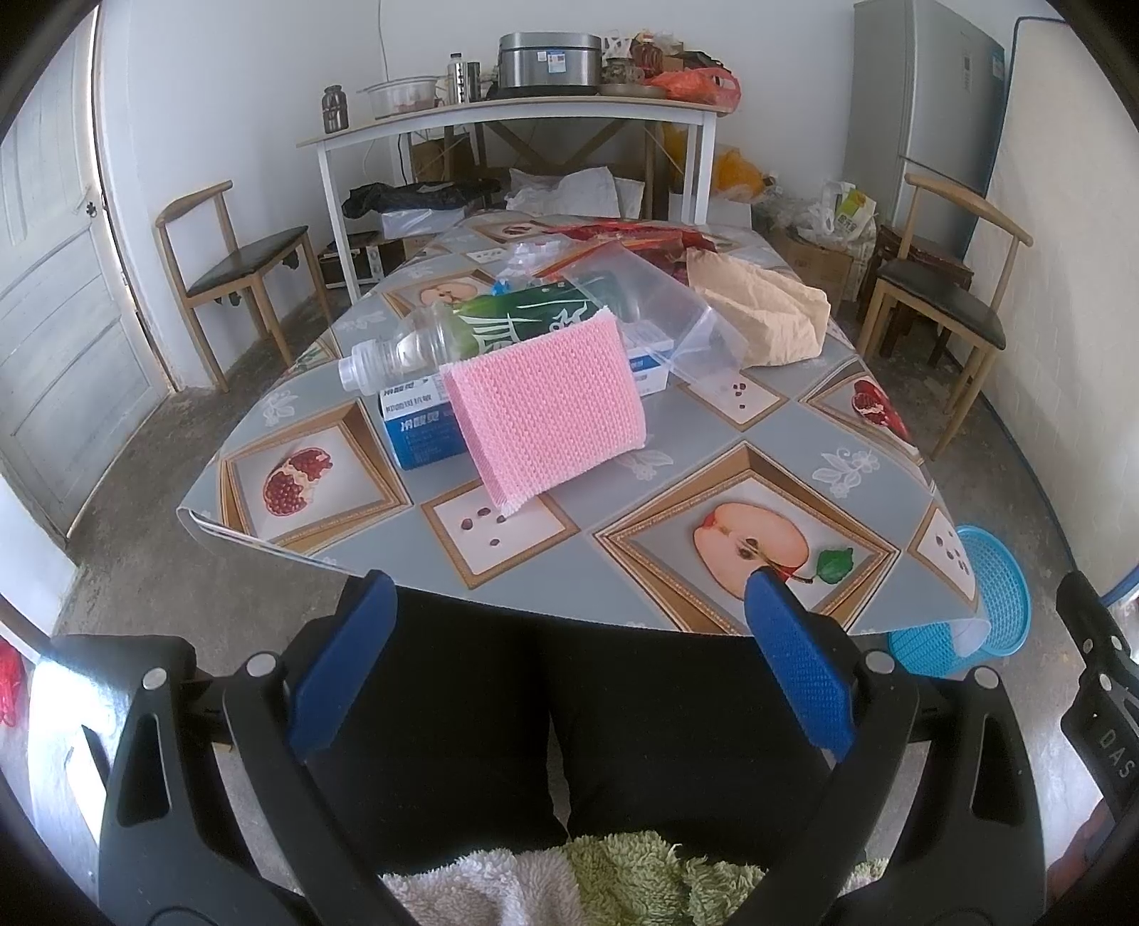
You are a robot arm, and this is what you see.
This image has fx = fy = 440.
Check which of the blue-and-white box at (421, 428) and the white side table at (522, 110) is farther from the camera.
white side table

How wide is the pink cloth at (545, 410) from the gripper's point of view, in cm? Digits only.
10.9

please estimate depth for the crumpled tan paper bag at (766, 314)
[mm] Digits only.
327

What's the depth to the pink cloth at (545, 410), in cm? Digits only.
25.4

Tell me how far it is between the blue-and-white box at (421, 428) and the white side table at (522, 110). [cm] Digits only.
100.7

